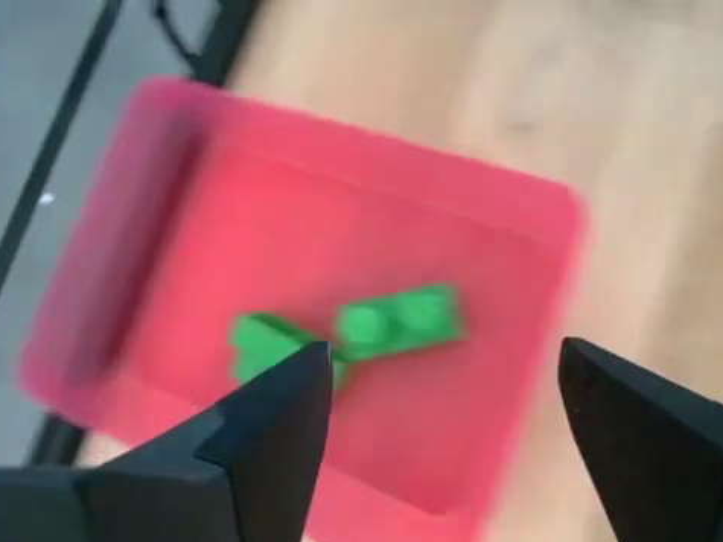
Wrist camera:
The green block located at <399, 322> sits 151 mm from the gripper's fingertips.
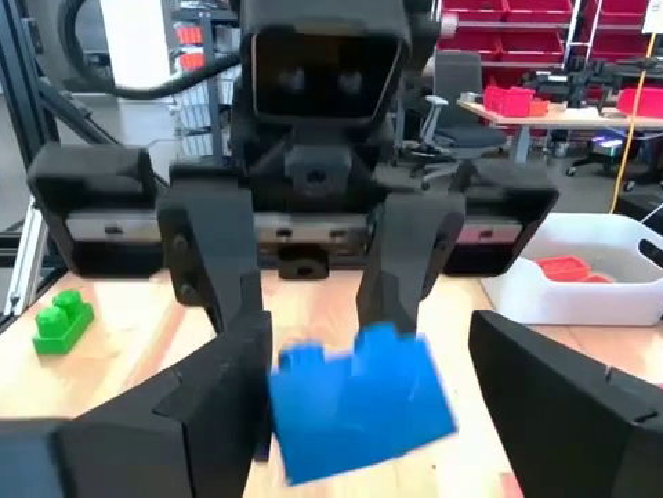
The blue block located at <358, 403> sits 31 mm from the gripper's fingertips.
